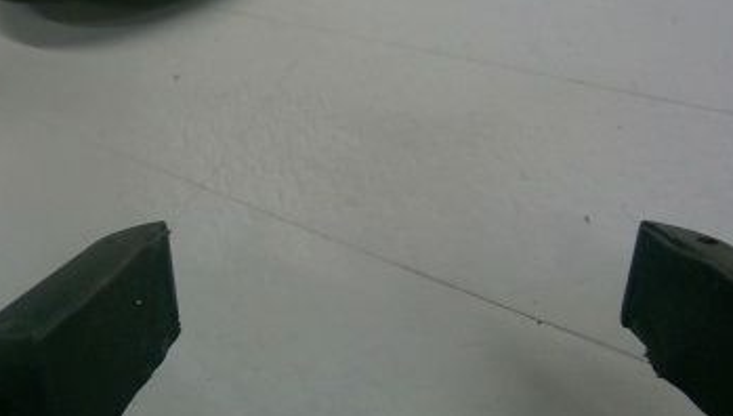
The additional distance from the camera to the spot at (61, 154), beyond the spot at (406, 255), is 2 in.
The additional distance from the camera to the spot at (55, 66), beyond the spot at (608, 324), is 4 in.
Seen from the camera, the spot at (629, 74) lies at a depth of 7 in.
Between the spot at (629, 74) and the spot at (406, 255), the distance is 4 in.
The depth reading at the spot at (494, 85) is 7 in.
